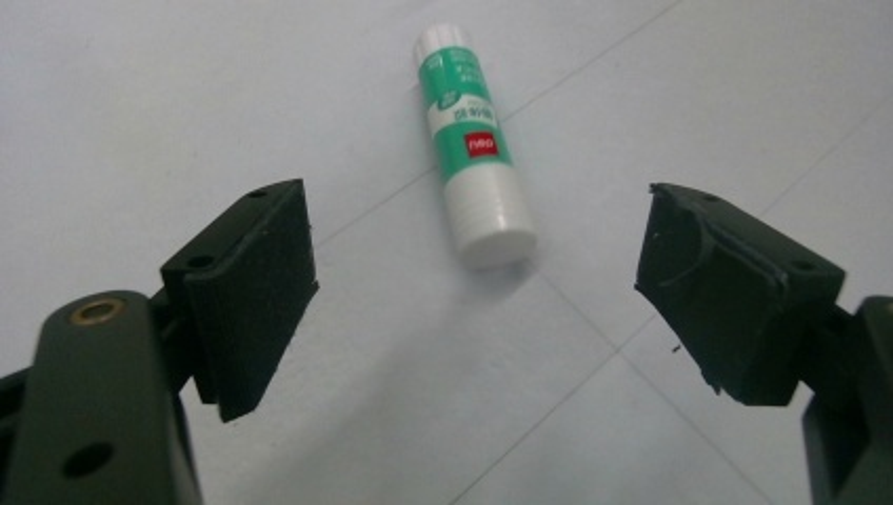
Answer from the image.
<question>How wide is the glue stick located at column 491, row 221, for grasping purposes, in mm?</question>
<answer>I'd say 22 millimetres.</answer>
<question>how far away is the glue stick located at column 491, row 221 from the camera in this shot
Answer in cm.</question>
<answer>That's 13.6 centimetres.</answer>
